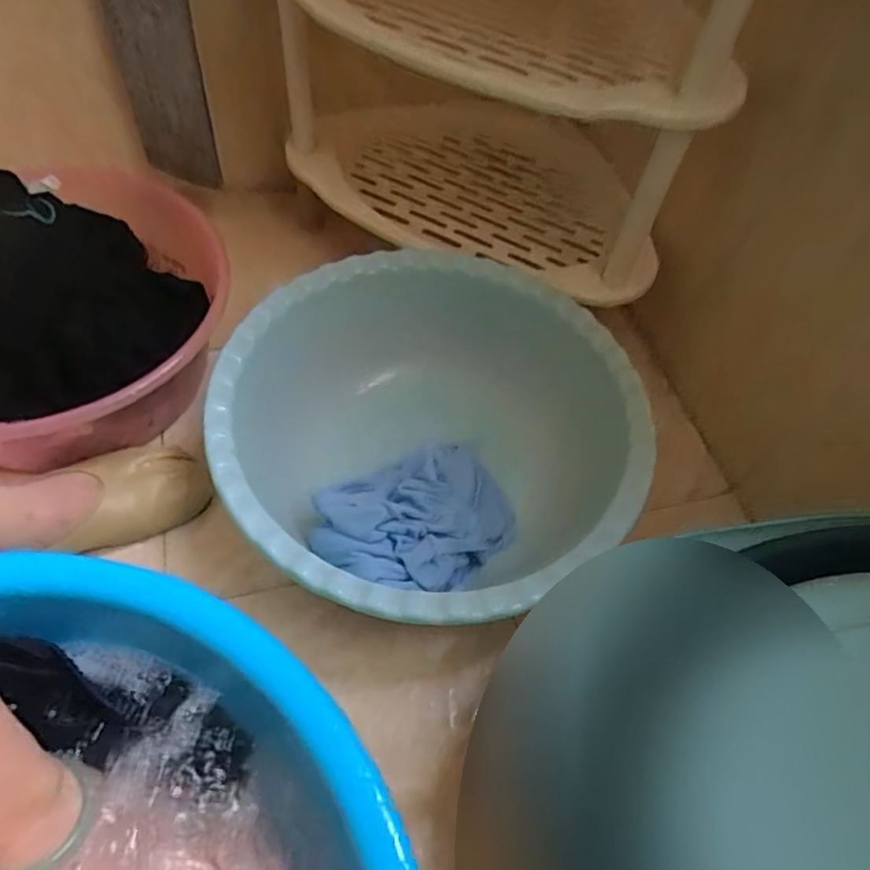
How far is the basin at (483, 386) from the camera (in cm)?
58.0
